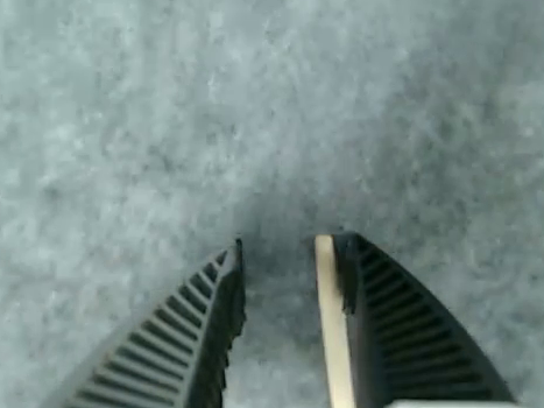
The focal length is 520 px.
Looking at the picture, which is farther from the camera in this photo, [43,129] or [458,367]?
[43,129]

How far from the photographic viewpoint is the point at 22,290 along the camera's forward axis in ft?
0.377

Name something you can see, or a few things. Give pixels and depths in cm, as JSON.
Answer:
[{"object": "loose chopstick", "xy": [334, 360], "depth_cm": 12.6}]

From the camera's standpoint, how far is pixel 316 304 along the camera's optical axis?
123mm

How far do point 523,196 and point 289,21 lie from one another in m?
0.068

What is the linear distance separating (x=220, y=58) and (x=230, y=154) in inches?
0.77

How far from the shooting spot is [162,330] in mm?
97

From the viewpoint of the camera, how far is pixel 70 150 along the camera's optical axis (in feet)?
0.357

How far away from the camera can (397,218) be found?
12.0cm

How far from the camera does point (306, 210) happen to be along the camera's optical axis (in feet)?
0.385

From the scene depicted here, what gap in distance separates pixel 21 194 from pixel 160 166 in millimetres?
28

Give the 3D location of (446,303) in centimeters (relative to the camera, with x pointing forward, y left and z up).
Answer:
(12.7, -4.3, -2.4)

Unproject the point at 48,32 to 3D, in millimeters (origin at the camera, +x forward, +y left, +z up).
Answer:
(103, 43, 33)

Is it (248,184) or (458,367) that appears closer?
(458,367)

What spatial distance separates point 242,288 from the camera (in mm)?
119

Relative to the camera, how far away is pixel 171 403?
0.271 ft

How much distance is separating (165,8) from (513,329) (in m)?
0.111

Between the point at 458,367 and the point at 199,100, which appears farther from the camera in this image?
the point at 199,100
